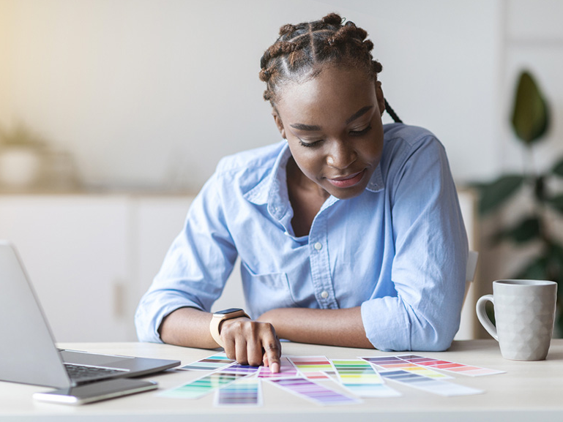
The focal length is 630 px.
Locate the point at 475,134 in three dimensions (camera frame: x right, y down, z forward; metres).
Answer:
(0.94, -0.37, 3.04)

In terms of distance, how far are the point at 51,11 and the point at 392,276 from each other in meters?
2.50

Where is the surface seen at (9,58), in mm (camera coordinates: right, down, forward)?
(-1334, -749, 3060)

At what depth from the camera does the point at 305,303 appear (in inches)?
53.9

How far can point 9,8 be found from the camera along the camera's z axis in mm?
3046

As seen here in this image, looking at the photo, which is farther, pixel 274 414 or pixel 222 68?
pixel 222 68

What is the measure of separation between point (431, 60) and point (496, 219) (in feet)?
2.77

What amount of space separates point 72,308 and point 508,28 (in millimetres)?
2427

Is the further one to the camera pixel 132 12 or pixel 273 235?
pixel 132 12

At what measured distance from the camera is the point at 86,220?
8.82 feet

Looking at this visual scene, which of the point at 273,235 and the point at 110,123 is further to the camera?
the point at 110,123

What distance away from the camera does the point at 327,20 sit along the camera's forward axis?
1.23 meters

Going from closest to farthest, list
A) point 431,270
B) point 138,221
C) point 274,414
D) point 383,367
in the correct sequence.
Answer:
point 274,414 → point 383,367 → point 431,270 → point 138,221

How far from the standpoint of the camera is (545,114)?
2901mm

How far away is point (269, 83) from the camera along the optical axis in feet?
4.06

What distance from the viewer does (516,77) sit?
10.0 ft

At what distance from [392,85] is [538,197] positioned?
2.82 ft

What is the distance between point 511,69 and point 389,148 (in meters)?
2.04

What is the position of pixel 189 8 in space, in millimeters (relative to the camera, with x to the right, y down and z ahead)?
(-442, -980, 3022)

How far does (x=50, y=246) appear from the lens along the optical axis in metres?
2.70

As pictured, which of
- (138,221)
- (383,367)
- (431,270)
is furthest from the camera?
(138,221)

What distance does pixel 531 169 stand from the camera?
3079mm

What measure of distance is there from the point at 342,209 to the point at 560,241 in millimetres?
2177
